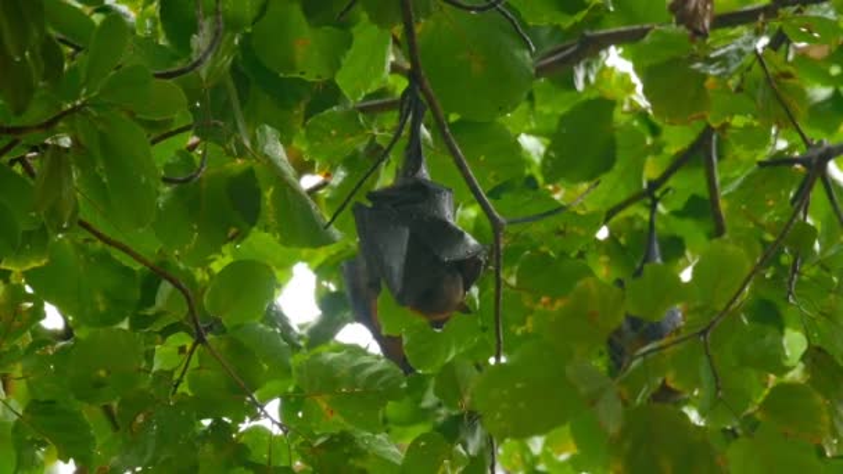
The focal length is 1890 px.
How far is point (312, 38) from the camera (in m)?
2.061
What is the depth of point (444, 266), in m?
1.992
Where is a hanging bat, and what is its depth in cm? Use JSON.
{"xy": [412, 244], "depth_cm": 203.4}
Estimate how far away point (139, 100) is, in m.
1.755
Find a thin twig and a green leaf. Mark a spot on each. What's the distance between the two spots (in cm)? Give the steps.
Thin twig: pixel (192, 313), depth ≈ 208.4 cm
Green leaf: pixel (290, 198), depth ≈ 205.3 cm
Gap in the image plane ≈ 16.8 cm
Depth gap = 208.4 - 205.3 = 3.1 cm
Total distance = √(gap in the image plane² + depth gap²) = √(16.8² + 3.1²) = 17.1 cm
